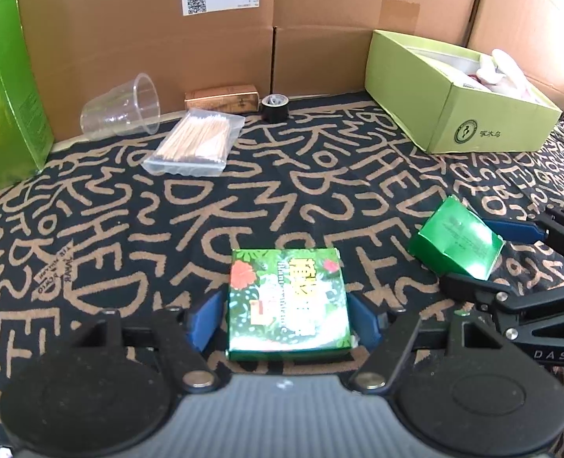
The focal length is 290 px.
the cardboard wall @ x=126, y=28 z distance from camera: 21.4 centimeters
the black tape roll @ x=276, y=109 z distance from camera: 28.8 centimeters
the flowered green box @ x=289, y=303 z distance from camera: 13.9 centimeters
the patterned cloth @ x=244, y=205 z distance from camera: 21.6 centimeters
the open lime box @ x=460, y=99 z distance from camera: 22.3 centimeters
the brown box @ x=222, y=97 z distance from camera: 29.3 centimeters
